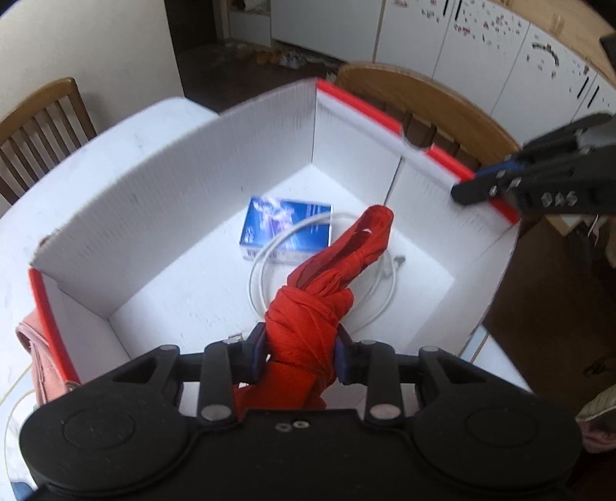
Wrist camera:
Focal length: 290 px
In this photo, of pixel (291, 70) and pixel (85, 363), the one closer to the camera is pixel (85, 363).
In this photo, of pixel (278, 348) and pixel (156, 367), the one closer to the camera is pixel (156, 367).
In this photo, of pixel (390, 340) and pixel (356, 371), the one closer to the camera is pixel (356, 371).
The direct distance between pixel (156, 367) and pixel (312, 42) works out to 233.1 cm.
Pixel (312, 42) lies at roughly 170.1 cm from the camera.
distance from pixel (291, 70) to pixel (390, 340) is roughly 230.5 cm
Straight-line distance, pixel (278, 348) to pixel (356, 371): 4.0 cm.
